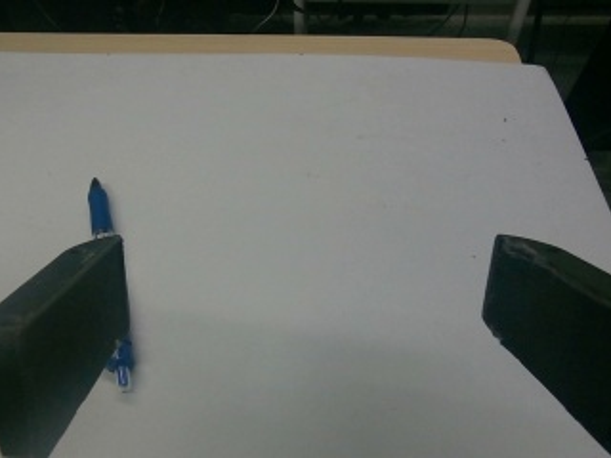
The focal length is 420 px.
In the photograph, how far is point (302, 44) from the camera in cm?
42.7

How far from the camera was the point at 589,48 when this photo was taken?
61.88 inches

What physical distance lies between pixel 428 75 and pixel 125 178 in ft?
0.810

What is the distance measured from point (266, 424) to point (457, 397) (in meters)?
0.077

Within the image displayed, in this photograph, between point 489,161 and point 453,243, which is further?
point 489,161

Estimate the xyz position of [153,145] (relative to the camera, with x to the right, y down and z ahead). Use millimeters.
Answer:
(-110, -60, 290)

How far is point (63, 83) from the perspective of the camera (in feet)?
1.187

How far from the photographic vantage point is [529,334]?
0.277 feet

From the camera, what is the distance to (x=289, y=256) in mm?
221

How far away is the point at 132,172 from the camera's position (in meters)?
0.271

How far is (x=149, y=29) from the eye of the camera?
168.7cm

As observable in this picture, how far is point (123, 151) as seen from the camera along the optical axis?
287 millimetres

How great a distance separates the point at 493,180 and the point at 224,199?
0.530 ft

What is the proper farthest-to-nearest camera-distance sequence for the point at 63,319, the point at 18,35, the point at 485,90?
1. the point at 18,35
2. the point at 485,90
3. the point at 63,319

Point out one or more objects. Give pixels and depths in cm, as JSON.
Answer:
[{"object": "pen", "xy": [100, 208], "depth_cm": 23.5}]

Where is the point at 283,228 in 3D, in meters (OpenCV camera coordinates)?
(-0.013, -0.001, 0.235)

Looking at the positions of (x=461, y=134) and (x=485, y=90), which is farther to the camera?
(x=485, y=90)

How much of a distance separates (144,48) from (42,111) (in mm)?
159
